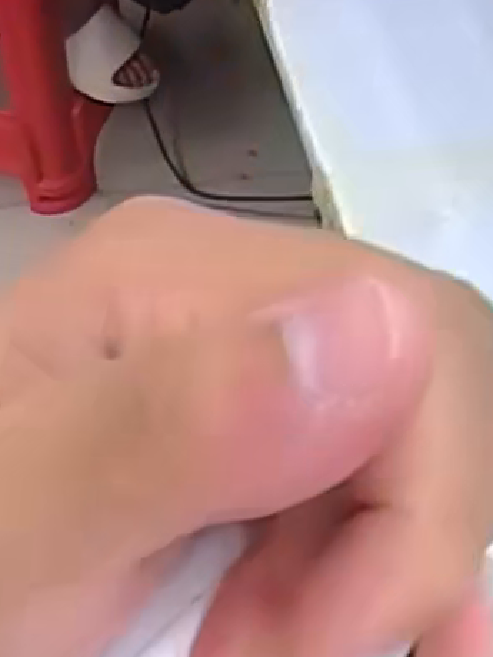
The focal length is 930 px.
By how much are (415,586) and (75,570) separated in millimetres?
35

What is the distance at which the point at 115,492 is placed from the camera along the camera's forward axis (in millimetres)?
90

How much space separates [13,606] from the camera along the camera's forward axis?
97mm

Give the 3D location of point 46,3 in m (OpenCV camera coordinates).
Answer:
(-0.269, -0.435, 1.235)

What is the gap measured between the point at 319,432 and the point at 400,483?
12 millimetres

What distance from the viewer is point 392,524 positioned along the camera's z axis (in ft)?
0.313

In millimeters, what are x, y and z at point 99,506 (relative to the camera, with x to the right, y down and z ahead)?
(-15, 18, 91)

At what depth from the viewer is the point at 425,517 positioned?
0.094 m

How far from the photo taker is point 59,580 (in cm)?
9.5

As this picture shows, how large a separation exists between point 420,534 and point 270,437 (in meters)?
0.020

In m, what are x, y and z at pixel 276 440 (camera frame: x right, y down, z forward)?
(0.003, 0.011, 0.088)

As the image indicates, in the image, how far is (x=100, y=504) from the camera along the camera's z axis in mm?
91

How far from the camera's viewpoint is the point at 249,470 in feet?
0.293

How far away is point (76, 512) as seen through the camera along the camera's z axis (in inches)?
3.61

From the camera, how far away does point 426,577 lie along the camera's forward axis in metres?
0.095
